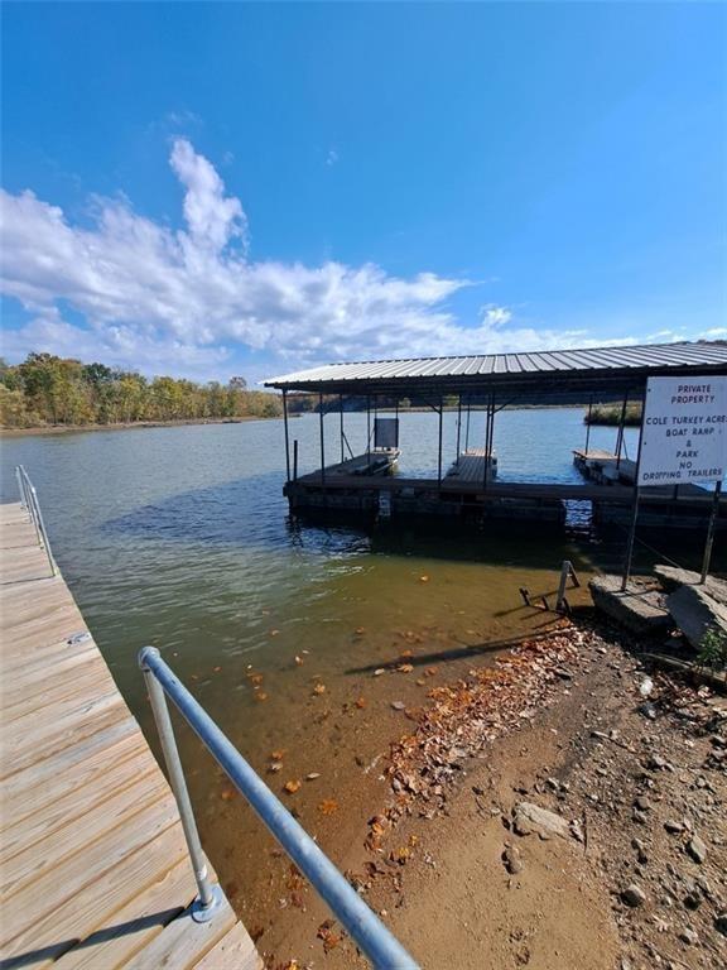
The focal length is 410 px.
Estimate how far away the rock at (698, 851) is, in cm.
260.0
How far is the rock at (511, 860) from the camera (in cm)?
270.9
